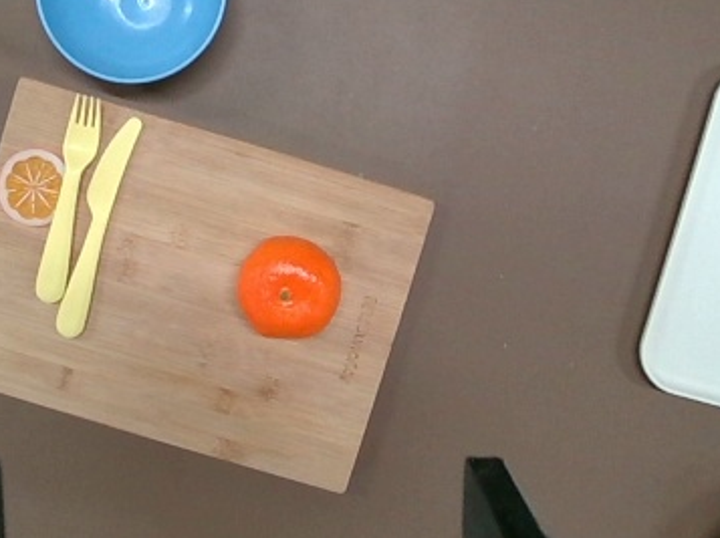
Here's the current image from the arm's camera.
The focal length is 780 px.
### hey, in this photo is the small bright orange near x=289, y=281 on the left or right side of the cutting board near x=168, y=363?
right

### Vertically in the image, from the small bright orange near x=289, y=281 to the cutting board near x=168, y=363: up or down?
down

